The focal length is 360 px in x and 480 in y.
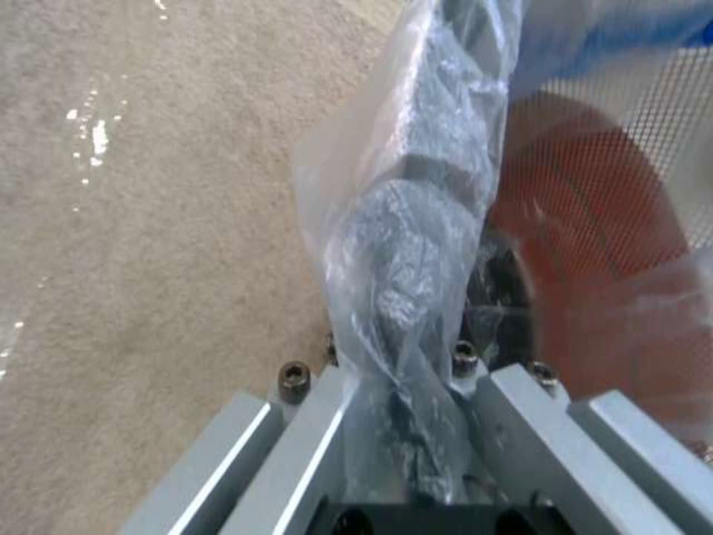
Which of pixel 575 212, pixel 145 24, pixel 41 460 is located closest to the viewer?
pixel 575 212

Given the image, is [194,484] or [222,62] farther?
[222,62]

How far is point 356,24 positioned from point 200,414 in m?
0.323

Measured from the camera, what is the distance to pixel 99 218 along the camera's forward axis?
29.1cm

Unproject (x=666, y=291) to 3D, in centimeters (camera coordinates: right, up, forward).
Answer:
(15.4, -0.9, 17.8)

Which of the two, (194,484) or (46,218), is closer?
(194,484)

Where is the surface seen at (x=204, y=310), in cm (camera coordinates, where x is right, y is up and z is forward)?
(-12.5, -2.6, 30.1)

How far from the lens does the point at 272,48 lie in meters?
0.357

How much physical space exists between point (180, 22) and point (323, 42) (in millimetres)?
135

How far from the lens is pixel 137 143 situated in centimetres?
30.8

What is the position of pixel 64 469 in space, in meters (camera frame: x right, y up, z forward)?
(-0.210, -0.109, 0.260)

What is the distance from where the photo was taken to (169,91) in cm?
32.2

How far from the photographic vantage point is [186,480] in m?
0.067

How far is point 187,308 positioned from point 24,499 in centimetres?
13.8

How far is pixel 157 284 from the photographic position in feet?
0.967

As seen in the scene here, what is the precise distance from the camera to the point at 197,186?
12.40 inches

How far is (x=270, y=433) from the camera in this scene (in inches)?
3.31

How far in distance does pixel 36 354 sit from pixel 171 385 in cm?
9.4

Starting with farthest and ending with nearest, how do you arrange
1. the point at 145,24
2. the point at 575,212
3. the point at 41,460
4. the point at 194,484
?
the point at 145,24
the point at 41,460
the point at 575,212
the point at 194,484

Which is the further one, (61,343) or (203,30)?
(203,30)

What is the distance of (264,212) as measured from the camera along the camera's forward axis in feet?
1.069

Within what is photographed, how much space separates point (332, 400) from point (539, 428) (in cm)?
4.4

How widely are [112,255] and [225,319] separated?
9.5cm
